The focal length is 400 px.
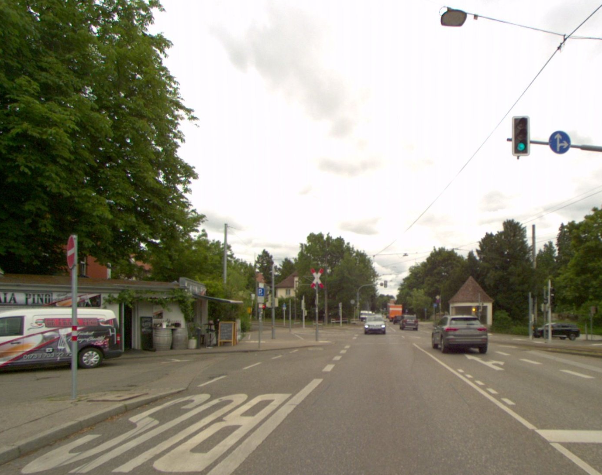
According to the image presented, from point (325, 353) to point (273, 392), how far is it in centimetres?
943

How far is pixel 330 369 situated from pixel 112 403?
6236mm

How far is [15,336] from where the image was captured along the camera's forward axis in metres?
12.0

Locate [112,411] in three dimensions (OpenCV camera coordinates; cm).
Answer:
(-309, 295, 698)

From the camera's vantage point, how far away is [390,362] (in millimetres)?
13437

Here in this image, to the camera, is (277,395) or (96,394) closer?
(277,395)

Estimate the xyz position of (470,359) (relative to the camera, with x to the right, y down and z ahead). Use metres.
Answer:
(6.40, 4.47, 13.53)

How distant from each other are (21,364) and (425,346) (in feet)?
53.0

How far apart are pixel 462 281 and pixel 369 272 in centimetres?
1533

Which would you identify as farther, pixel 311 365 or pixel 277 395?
pixel 311 365

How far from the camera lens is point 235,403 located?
7646 mm

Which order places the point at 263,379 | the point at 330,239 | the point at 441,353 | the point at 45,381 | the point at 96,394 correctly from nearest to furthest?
the point at 96,394, the point at 263,379, the point at 45,381, the point at 441,353, the point at 330,239

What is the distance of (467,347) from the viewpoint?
1311 cm

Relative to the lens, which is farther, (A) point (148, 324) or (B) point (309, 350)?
(B) point (309, 350)

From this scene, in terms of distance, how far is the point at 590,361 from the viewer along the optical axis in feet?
39.5

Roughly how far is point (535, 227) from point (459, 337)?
33701mm

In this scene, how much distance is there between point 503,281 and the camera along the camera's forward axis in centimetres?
4061

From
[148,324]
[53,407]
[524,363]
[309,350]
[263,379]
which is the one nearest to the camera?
[53,407]

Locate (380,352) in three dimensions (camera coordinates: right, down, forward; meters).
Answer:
(3.74, 5.24, 17.45)

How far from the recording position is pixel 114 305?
16246 millimetres

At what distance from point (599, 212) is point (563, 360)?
63.1 feet

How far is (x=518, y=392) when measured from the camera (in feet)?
24.2

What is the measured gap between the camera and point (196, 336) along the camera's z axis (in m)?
18.9
